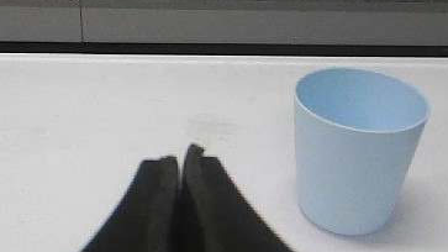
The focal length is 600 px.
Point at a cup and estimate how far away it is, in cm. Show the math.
Location: (359, 116)
Endpoints: (361, 69), (361, 234)
Apparent span = 234 - 69 = 165 px
True span ≈ 10.0 cm
Distance from the camera = focal length · true span / apparent span = 600 · 10.0 / 165 = 36.4 cm
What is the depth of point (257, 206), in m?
0.39
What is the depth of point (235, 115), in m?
0.49
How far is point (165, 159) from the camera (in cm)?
12.3
